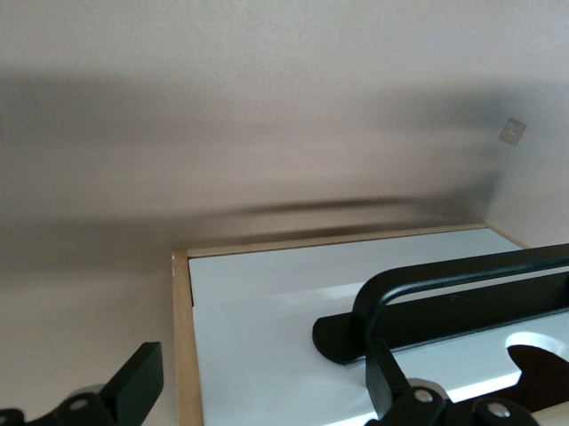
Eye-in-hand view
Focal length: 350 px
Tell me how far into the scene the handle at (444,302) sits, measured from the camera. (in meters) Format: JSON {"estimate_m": 0.225}
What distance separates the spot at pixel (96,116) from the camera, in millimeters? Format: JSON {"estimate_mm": 229}
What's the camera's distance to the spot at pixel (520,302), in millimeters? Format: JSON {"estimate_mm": 230}
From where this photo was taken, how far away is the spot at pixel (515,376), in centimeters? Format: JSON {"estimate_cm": 19.1}
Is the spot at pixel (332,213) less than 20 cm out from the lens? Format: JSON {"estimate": false}
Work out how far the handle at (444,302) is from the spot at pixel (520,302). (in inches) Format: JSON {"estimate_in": 2.1}
